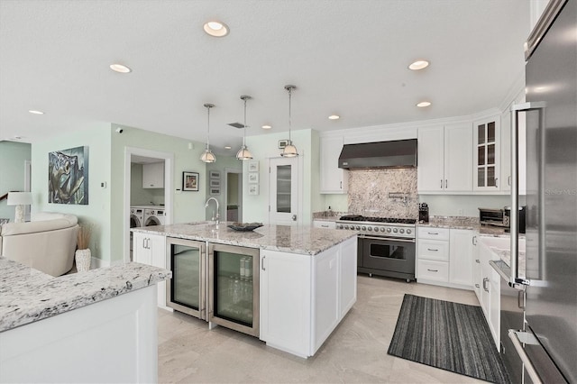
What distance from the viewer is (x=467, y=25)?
6.05 ft

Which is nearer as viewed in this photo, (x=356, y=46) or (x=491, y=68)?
(x=356, y=46)

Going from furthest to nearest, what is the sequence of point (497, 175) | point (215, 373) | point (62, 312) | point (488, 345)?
point (497, 175), point (488, 345), point (215, 373), point (62, 312)

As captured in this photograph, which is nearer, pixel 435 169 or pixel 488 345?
pixel 488 345

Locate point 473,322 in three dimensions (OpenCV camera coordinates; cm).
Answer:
(191, 134, 279)

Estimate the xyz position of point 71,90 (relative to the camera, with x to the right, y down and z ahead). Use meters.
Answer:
(-2.39, -1.12, 2.99)

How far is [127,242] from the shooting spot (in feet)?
15.2

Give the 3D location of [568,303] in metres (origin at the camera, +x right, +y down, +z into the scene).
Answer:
(0.74, 0.29, 0.72)

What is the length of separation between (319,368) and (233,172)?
22.6 feet

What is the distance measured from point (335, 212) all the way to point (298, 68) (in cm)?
324

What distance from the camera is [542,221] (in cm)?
86

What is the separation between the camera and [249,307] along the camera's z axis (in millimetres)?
2436

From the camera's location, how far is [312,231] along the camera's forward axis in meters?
2.94

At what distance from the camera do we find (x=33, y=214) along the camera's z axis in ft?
19.9

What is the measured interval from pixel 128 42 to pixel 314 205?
3.50 meters

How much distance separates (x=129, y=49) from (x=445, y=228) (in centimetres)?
418

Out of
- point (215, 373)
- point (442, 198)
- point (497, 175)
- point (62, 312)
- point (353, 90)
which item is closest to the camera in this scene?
point (62, 312)

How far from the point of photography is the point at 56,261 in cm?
418

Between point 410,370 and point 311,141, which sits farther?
point 311,141

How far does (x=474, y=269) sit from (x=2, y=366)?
420 centimetres

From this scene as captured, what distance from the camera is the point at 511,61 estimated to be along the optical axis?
2.37m

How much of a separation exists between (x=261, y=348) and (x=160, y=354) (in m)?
0.81

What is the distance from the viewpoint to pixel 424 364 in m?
2.12
